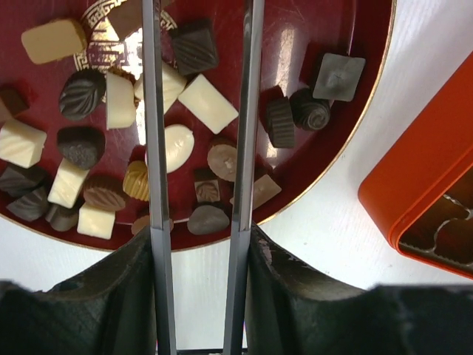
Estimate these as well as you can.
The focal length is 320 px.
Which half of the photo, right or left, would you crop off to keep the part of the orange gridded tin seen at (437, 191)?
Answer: left
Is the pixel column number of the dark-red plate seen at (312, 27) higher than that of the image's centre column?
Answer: yes
